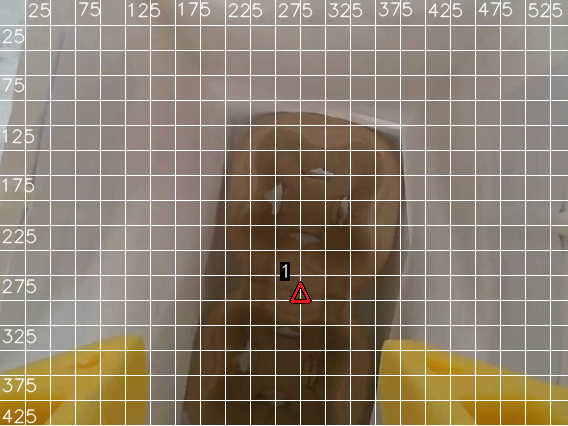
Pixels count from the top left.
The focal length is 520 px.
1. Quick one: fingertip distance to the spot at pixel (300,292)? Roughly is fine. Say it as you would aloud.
Twenty-two centimetres
